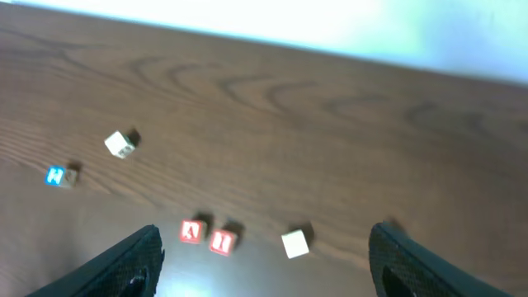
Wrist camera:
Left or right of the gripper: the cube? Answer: left
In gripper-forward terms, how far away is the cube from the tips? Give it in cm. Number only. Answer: 24.0
